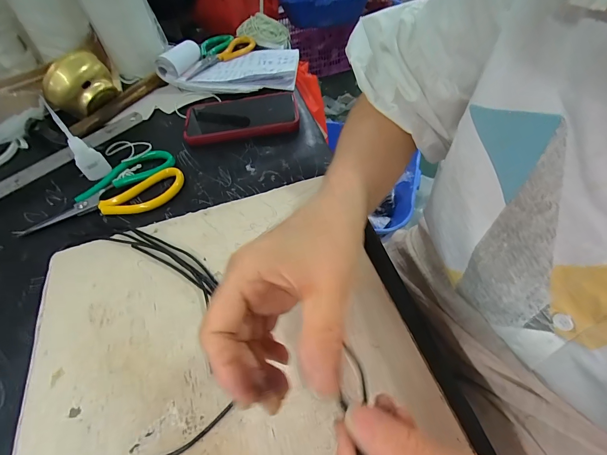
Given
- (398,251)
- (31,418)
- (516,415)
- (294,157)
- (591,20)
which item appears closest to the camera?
(591,20)

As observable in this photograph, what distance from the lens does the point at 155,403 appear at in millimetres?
232

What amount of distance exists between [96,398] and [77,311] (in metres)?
0.084

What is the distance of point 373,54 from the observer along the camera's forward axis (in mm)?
304

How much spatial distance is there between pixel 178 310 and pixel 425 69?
0.291 metres

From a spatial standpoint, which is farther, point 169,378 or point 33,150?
point 33,150

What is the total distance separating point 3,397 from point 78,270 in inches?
4.53

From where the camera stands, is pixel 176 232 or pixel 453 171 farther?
pixel 176 232

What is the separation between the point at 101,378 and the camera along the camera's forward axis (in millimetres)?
246

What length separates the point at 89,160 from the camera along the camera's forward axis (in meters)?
0.407

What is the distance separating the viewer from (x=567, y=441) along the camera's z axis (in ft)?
0.922

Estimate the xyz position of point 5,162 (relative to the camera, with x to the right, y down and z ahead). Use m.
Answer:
(-0.433, -0.094, 0.458)

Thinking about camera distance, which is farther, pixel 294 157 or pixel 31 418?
pixel 294 157

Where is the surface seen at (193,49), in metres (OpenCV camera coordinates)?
(-0.209, -0.339, 0.598)

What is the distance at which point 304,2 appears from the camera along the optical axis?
5.735 feet

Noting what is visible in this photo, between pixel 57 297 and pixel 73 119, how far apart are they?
1.139 ft

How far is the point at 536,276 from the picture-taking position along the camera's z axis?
23.1cm

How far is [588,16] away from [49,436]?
421 millimetres

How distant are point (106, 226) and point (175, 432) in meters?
0.258

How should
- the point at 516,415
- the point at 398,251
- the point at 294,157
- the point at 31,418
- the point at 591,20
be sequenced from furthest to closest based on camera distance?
1. the point at 398,251
2. the point at 294,157
3. the point at 516,415
4. the point at 31,418
5. the point at 591,20

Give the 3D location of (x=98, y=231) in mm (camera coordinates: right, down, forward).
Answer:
(-241, 5, 371)

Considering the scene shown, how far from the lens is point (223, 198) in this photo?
389 mm

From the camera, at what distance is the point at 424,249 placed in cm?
41.7
